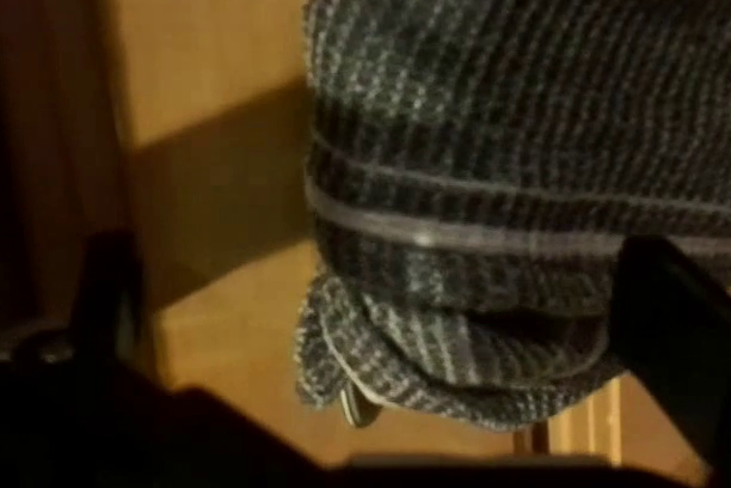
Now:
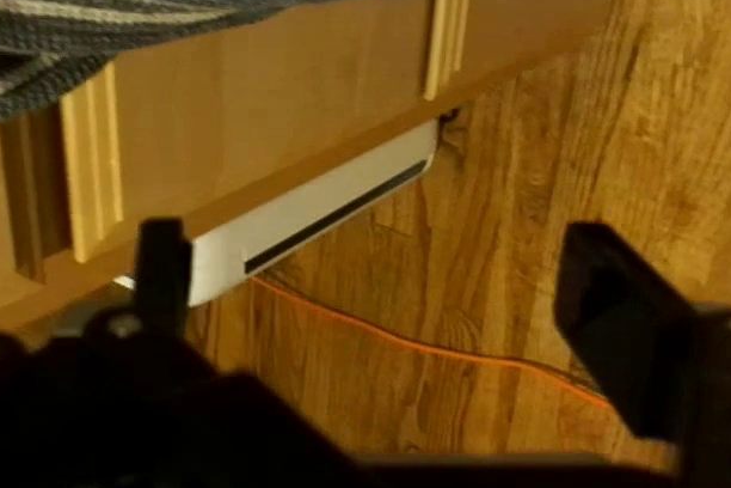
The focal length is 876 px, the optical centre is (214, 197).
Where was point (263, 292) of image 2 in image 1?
hidden
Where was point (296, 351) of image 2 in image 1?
out of view
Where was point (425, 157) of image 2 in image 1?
out of view
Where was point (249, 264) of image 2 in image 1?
hidden
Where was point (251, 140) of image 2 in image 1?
out of view
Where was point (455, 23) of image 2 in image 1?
out of view
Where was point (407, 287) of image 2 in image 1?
out of view
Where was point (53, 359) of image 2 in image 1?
on the gripper
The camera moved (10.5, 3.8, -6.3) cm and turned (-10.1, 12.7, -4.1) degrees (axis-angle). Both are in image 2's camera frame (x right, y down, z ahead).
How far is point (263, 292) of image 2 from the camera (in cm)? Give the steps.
Same point in image 1: hidden, so can't triangulate
Estimated depth ≈ 142.0 cm
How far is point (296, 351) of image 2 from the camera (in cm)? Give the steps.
Same point in image 1: out of view, so can't triangulate
Estimated depth ≈ 140.9 cm
